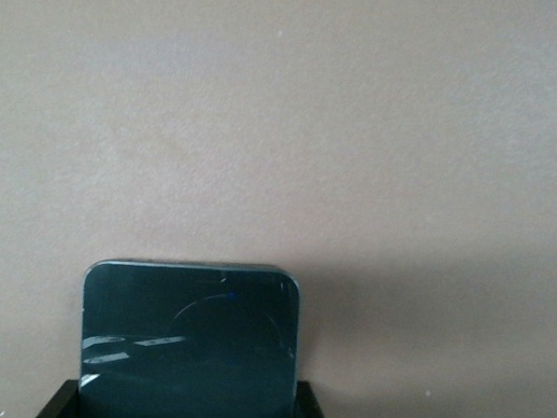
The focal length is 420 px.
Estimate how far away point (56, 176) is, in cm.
15.7
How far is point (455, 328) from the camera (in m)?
0.145
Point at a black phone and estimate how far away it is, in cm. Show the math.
Pixel: (187, 381)
Edge pixels: (79, 379), (294, 387)
Span in the image = √((294 - 79)² + (387 - 379)²) = 215 px
True span ≈ 7.2 cm
Depth = focal length × true span / span in the image = 420 × 7.2 / 215 = 14.1 cm
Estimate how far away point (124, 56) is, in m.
0.154
